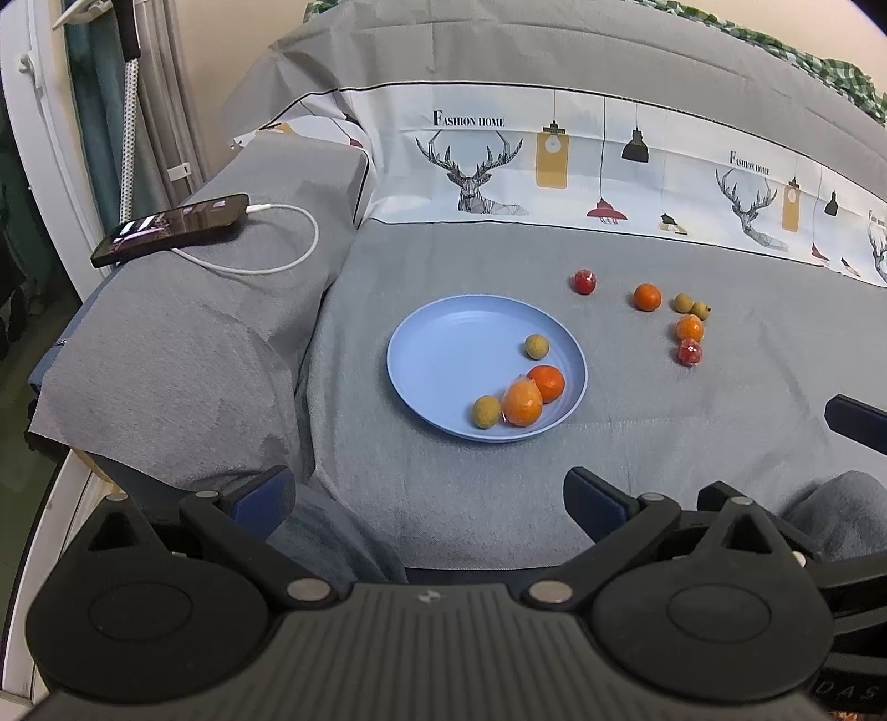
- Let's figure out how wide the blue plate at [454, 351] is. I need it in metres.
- Close to 0.20 metres.
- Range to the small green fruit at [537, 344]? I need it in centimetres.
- Close to 42 centimetres.
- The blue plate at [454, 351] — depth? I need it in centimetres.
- Estimated at 43 centimetres.
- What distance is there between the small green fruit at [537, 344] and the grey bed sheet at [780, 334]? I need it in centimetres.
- About 42 centimetres apart.
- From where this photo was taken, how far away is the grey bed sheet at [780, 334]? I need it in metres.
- Roughly 0.46 metres.
